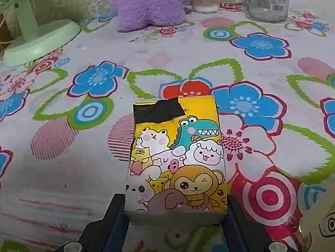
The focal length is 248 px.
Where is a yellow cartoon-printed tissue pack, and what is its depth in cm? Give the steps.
Position in the image: (175, 160)
Edge pixels: (130, 160), (223, 160)
Span in pixels = 223 - 130 = 93 px
Physical span ≈ 4.7 cm
Distance = focal length × physical span / span in pixels = 248 × 4.7 / 93 = 12.5 cm
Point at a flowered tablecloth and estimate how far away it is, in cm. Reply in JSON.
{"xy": [57, 144], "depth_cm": 20.8}
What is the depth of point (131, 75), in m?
0.28
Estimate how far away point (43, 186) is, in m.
0.17
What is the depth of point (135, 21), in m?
0.37
